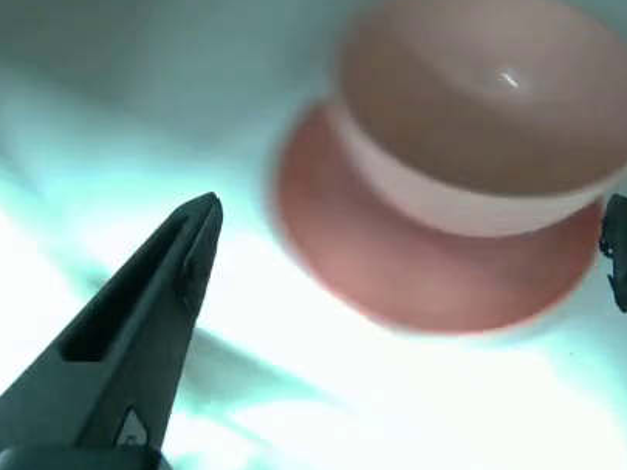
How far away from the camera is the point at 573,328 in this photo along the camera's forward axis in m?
0.22

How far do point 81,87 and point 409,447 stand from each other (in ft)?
0.92

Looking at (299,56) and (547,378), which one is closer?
(547,378)

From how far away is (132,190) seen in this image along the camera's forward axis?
0.935ft

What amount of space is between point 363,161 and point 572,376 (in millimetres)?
134

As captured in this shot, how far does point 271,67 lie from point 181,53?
0.195ft

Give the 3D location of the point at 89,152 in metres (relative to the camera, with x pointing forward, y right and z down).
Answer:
(0.302, -0.125, -0.047)

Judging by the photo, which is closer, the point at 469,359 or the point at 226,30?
the point at 469,359

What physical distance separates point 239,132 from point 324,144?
0.06 metres

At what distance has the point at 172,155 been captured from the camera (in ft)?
0.96

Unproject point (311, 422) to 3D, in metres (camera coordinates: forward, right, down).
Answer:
(0.222, 0.000, 0.082)

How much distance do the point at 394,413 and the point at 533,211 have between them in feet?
0.35

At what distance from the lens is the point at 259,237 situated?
263mm

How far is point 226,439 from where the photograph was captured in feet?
0.73

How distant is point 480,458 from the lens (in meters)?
0.21

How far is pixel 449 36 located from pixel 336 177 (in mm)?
95

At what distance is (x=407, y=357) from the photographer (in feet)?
0.74

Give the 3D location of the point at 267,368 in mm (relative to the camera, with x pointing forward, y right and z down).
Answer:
(236, -20, 61)

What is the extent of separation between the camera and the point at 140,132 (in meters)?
0.30

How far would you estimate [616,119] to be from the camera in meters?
0.21

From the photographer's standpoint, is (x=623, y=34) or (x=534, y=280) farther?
(x=623, y=34)
